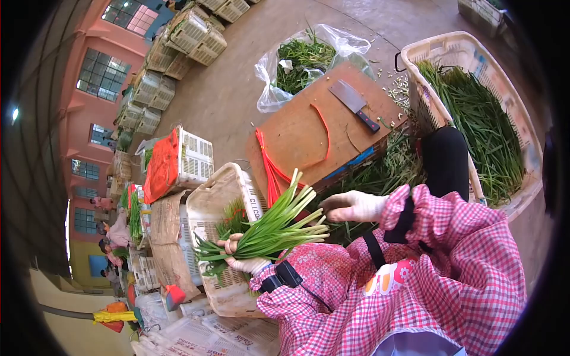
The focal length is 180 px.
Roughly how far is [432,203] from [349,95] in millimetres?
482

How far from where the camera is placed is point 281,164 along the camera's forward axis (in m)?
0.707

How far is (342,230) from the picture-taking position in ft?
2.189

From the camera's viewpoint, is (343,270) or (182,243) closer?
(343,270)

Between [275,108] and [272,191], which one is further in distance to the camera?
[275,108]

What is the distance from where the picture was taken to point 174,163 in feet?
3.471

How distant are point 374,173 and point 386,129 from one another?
0.201 metres

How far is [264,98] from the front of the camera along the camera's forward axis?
2.895 ft

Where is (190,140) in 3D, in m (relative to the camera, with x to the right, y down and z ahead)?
(-0.671, -0.256, 1.252)

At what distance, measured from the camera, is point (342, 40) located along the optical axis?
66.9 cm

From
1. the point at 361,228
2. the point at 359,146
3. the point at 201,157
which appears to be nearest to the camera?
the point at 359,146

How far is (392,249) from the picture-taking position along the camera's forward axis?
1.142 feet

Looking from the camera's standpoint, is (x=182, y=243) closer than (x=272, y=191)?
No

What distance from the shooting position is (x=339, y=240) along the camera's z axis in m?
0.684

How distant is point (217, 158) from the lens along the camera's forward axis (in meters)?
1.423

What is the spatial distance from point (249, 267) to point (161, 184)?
1.093m

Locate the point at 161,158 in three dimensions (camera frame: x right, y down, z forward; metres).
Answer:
(-0.904, -0.118, 1.199)

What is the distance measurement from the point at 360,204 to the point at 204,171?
121.5 centimetres

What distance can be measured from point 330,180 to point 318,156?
7.70 inches

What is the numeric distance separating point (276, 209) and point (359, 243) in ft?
0.926

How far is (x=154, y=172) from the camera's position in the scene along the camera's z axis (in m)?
1.240

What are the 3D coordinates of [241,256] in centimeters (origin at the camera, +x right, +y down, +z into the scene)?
(-9.5, 20.8, 42.3)

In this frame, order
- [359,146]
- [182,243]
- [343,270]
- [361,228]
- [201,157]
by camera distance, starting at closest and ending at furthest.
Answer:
[343,270] < [359,146] < [361,228] < [182,243] < [201,157]
